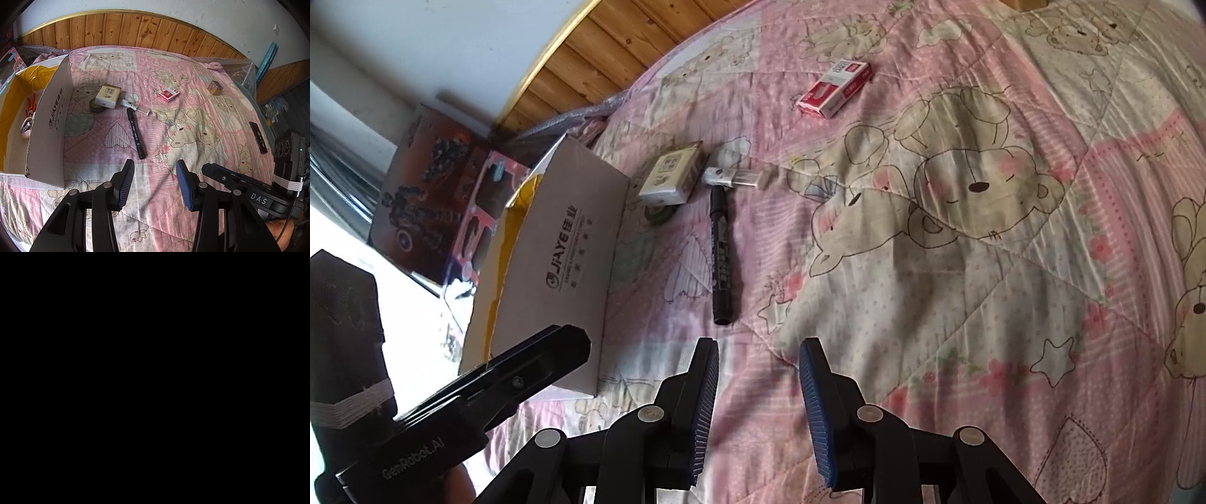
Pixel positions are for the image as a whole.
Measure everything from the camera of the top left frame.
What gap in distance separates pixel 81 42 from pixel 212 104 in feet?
2.329

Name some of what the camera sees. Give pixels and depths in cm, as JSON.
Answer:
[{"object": "box", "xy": [52, 123], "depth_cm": 16.0}]

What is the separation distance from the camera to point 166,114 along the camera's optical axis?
0.330m

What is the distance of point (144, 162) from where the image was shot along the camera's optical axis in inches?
9.65

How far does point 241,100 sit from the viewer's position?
548 mm

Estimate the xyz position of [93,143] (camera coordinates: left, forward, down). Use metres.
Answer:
(0.135, 0.236, 0.026)

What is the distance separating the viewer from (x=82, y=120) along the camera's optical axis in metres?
0.256

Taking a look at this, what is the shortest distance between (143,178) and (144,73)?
1.229 ft

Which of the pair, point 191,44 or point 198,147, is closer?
point 198,147

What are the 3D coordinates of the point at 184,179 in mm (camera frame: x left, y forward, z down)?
(-24, 90, 39)

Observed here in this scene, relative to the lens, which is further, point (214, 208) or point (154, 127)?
point (154, 127)

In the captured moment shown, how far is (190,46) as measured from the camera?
549 mm

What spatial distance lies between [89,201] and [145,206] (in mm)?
166

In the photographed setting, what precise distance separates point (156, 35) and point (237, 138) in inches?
24.18

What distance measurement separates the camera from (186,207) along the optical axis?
0.209 m

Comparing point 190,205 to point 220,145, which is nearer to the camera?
point 190,205

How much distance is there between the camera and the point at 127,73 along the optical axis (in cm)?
39.2

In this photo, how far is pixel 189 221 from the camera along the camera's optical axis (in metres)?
0.192
